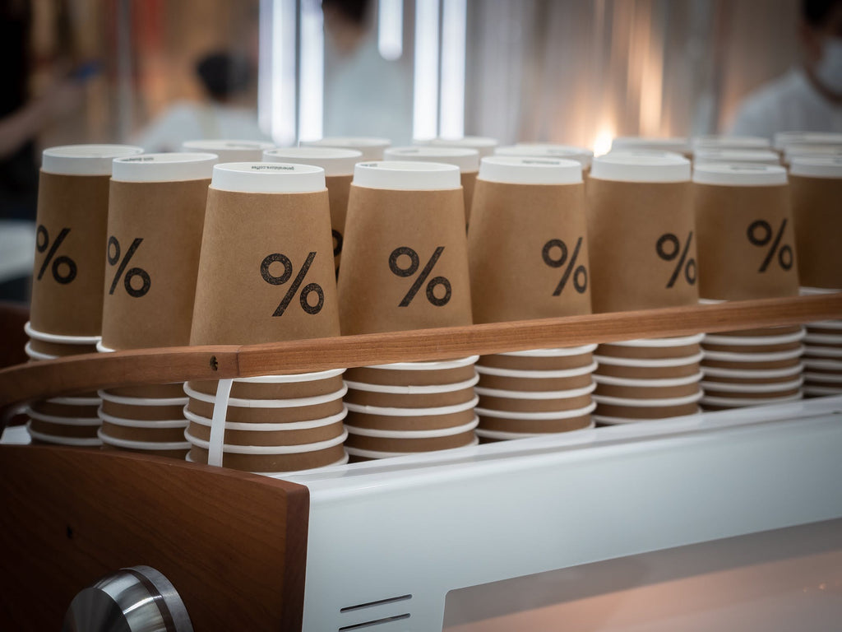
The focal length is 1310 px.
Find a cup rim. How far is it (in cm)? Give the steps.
Location: (270, 425)
Edges: (187, 420), (347, 415)
Span in pixels = √((347 - 187)² + (420 - 415)²) = 160 px
True span ≈ 7.7 cm
Depth = focal length × true span / span in pixels = 1310 × 7.7 / 160 = 63.0 cm
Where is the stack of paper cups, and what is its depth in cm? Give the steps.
Location: (267, 307)
Edges: (267, 163), (267, 471)
Span in pixels = 471 - 163 = 308 px
True span ≈ 14.8 cm
Depth = focal length × true span / span in pixels = 1310 × 14.8 / 308 = 62.9 cm
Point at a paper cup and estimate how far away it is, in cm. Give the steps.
Location: (153, 248)
Edges: (138, 347), (167, 153)
Span in pixels = √((167 - 138)² + (347 - 153)²) = 196 px
True span ≈ 9.9 cm
Depth = focal length × true span / span in pixels = 1310 × 9.9 / 196 = 66.2 cm
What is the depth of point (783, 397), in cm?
77.6
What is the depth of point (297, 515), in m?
0.580
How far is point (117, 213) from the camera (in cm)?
66.1
